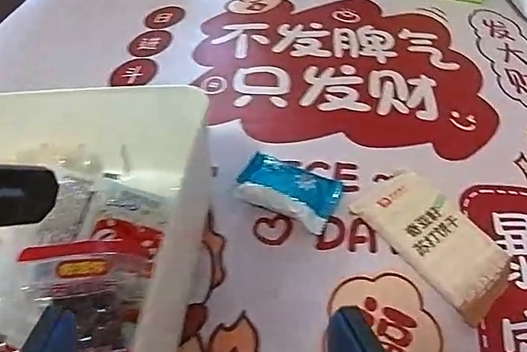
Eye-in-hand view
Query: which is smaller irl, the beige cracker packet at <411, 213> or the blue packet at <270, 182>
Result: the blue packet
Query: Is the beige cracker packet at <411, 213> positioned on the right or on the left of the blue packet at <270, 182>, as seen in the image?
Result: right
